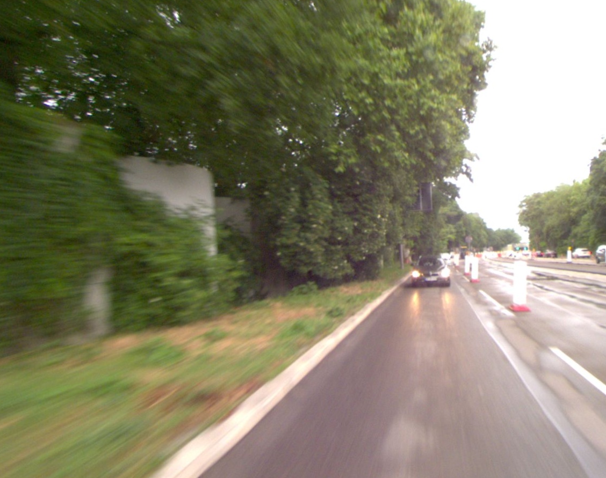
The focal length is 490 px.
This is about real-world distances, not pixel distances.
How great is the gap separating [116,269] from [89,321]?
1162mm

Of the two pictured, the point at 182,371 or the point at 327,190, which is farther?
the point at 327,190

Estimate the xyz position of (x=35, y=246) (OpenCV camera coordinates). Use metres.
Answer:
(-4.14, 0.14, 9.42)

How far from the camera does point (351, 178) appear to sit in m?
20.4

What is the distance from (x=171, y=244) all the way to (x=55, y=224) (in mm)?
2141

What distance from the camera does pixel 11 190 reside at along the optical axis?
365 inches

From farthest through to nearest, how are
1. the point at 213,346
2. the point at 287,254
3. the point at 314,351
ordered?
1. the point at 287,254
2. the point at 213,346
3. the point at 314,351

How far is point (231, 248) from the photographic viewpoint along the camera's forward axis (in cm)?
1972

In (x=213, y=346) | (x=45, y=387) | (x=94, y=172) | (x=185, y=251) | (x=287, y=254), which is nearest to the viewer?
(x=45, y=387)

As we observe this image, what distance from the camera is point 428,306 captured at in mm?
15034

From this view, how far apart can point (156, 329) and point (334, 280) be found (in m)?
12.6

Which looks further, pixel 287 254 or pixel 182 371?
pixel 287 254

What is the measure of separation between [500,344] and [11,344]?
8.07 m

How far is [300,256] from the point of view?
1922 cm

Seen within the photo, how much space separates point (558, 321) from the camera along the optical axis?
10.3m

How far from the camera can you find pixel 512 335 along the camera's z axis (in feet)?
30.1

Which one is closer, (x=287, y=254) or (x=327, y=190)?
(x=287, y=254)

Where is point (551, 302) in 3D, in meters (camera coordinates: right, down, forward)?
(7.76, 1.99, 13.80)

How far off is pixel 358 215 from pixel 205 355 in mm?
13432

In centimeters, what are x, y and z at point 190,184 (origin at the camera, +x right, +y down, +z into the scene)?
(-275, -146, 1452)

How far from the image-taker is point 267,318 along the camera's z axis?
12.5 meters

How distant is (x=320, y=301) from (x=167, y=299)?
644cm

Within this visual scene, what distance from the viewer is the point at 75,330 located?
33.0 ft
